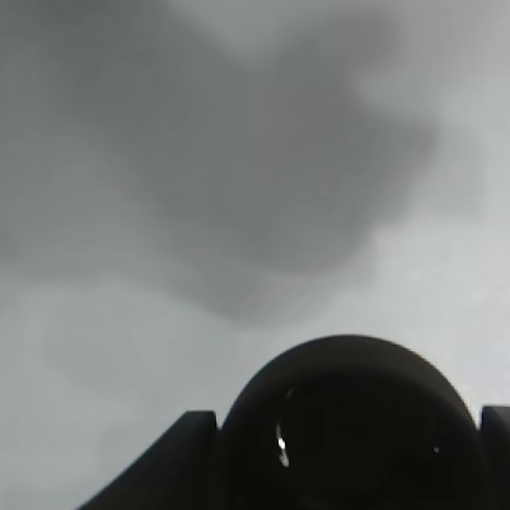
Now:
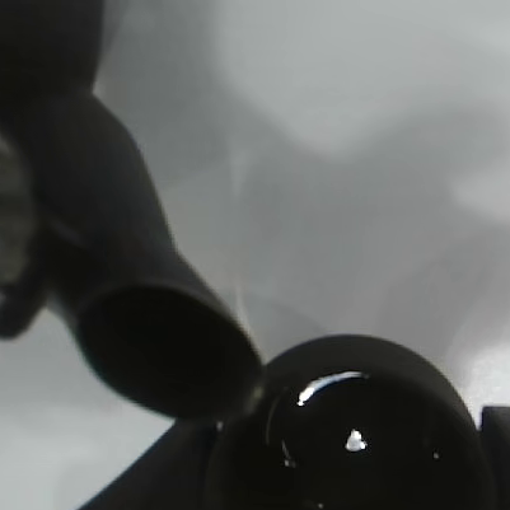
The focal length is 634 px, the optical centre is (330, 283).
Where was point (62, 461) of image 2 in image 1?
out of view
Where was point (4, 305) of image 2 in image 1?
out of view
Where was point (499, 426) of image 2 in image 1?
on the gripper
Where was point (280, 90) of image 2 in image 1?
out of view
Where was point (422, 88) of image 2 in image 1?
out of view
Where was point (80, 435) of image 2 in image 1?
out of view
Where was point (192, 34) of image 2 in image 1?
out of view
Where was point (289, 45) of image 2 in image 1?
out of view
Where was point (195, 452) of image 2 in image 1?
on the gripper
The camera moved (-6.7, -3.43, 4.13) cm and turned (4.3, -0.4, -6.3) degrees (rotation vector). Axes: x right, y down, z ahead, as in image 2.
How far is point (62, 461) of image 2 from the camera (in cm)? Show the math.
Same point in image 1: out of view, so can't triangulate
Depth by eye ~ 16.4 cm
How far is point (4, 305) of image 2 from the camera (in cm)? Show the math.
Same point in image 1: out of view, so can't triangulate
Depth by eye ~ 6.1 cm
